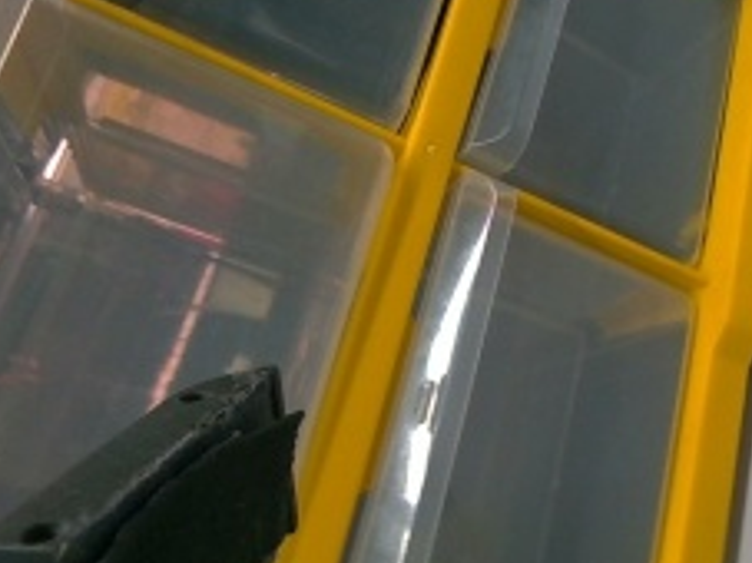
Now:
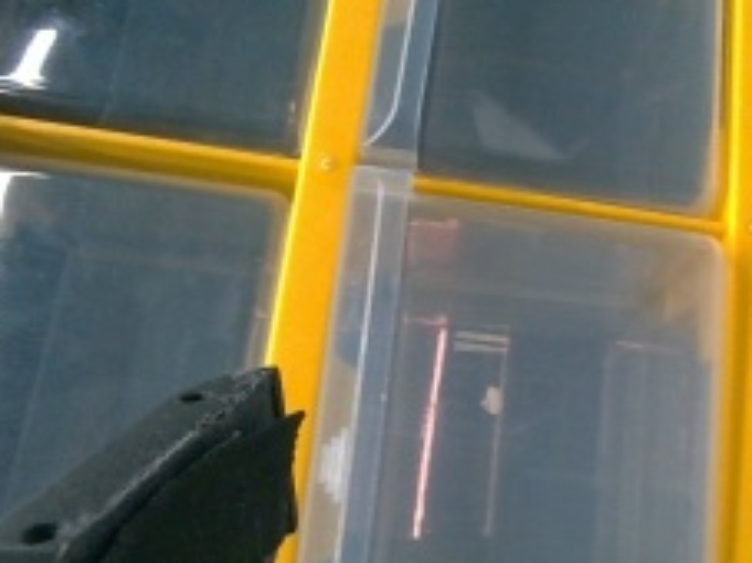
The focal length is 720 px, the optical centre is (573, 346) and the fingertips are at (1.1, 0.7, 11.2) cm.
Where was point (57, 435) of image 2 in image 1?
out of view
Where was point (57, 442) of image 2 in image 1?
out of view
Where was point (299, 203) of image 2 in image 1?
out of view
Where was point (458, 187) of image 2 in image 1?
[127, 15]
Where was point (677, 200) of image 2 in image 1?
[368, 108]
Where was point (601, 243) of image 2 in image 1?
[273, 119]
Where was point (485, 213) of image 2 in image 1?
[149, 51]
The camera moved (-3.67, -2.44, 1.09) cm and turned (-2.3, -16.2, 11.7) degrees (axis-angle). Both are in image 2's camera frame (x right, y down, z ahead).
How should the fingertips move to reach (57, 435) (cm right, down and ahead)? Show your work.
Match in image 1: out of view, so can't triangulate
Depth ≈ 14.2 cm
Right of the camera = (x - centre x) · depth / focal length = (57 - 573) · 14.2 / 720 = -10.2 cm
Down from the camera = (y - centre y) · depth / focal length = (435 - 346) · 14.2 / 720 = 1.8 cm
From the fingertips = (right, down, depth) - fingertips = (-10.2, 1.8, 14.2) - (1.1, 0.7, 11.2) = (-11.3, 1.1, 3.0) cm
Between the fingers? no
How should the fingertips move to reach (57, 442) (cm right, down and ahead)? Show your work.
Match in image 1: out of view, so can't triangulate
Depth ≈ 14.1 cm
Right of the camera = (x - centre x) · depth / focal length = (57 - 573) · 14.1 / 720 = -10.1 cm
Down from the camera = (y - centre y) · depth / focal length = (442 - 346) · 14.1 / 720 = 1.9 cm
From the fingertips = (right, down, depth) - fingertips = (-10.1, 1.9, 14.1) - (1.1, 0.7, 11.2) = (-11.2, 1.2, 2.9) cm
Between the fingers? no
